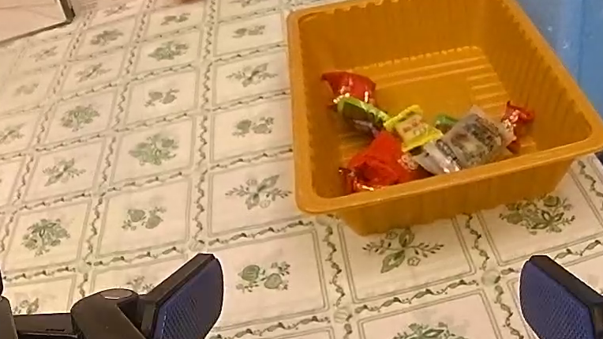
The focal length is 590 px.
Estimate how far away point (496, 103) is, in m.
0.53
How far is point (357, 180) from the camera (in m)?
0.43
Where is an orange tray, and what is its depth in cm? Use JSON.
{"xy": [458, 45], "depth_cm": 59.7}
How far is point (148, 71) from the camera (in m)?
0.65
